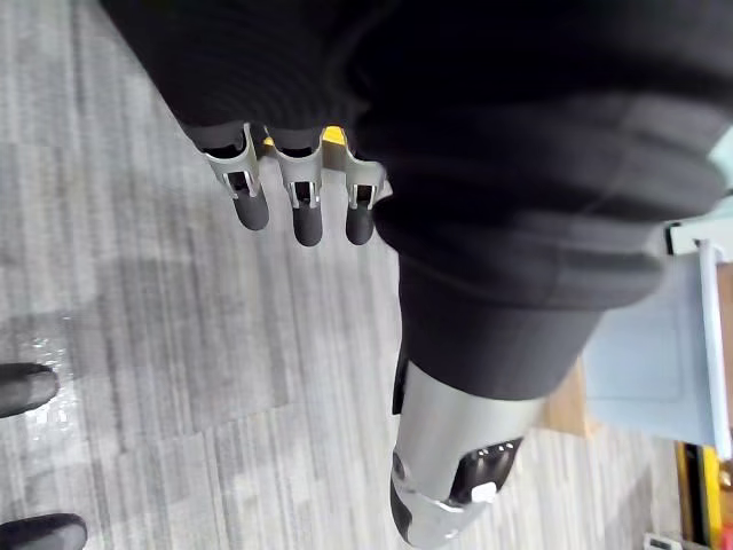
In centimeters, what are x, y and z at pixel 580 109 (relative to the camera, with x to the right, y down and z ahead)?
(2.9, -2.5, 5.0)

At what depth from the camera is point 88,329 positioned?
48.3cm

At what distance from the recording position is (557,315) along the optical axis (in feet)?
0.216

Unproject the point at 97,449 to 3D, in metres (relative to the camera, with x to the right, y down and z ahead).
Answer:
(-0.380, 0.225, 0.475)

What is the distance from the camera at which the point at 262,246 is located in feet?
2.129

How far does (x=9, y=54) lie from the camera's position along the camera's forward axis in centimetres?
44.6

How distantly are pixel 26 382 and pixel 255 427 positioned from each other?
1.029 feet

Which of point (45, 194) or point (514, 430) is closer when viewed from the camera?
point (514, 430)

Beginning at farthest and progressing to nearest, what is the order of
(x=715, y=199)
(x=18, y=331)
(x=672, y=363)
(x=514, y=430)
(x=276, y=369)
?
(x=672, y=363)
(x=276, y=369)
(x=18, y=331)
(x=514, y=430)
(x=715, y=199)

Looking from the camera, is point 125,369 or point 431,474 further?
point 125,369

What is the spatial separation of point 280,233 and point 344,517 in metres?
0.580

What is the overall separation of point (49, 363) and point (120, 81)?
16.57 inches

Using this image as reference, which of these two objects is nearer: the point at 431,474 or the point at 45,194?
the point at 431,474

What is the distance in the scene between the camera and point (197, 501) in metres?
0.539

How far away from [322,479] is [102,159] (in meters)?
0.655

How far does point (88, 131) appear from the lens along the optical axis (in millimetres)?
497

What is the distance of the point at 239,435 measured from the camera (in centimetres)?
58.9

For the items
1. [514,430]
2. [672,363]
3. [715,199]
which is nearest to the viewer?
[715,199]

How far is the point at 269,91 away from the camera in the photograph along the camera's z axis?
0.072 m

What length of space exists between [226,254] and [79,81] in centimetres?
30.9

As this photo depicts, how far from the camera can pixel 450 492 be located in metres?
0.099

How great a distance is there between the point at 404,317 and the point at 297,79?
0.055 m

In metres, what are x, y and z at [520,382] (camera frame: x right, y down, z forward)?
(0.031, 0.021, 0.074)
